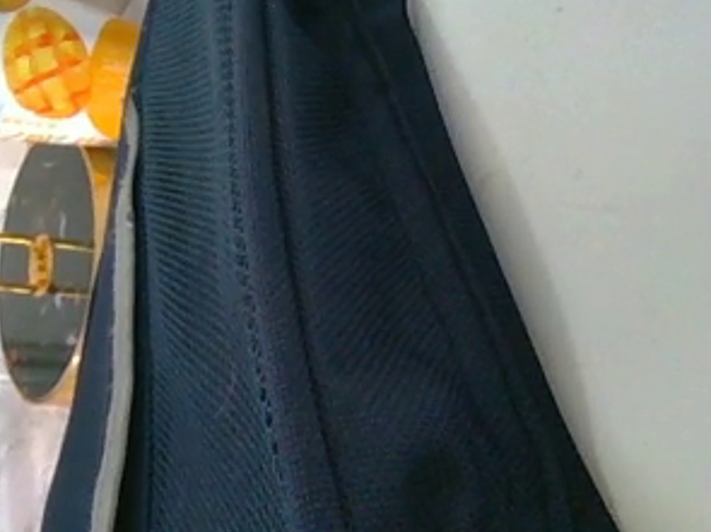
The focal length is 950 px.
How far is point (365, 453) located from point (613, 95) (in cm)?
5.0

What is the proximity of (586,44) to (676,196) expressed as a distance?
23 mm

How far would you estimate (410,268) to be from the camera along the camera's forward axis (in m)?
0.116

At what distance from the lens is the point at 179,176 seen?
5.61 inches

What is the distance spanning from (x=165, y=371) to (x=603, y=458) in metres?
0.065

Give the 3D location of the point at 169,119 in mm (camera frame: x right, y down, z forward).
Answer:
(-29, -23, 150)

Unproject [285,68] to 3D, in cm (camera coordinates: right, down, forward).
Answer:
(-0.9, -2.6, 12.6)

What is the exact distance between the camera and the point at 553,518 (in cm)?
10.1

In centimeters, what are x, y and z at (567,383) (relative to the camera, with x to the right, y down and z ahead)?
(2.4, 1.3, 10.7)

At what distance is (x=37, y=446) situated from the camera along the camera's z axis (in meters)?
0.565

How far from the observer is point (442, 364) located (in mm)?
108

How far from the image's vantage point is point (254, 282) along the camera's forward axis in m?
0.106

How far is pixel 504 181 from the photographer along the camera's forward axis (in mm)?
118

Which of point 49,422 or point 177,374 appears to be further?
point 49,422

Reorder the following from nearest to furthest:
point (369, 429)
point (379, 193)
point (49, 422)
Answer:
point (369, 429), point (379, 193), point (49, 422)

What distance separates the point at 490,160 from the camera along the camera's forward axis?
120 millimetres

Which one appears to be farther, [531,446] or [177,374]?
[177,374]

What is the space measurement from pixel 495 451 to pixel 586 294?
2.0cm

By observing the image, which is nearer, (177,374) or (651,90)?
(651,90)

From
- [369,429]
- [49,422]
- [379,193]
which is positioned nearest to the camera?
[369,429]

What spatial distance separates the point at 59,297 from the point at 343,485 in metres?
0.444

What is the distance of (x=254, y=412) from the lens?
0.361 ft
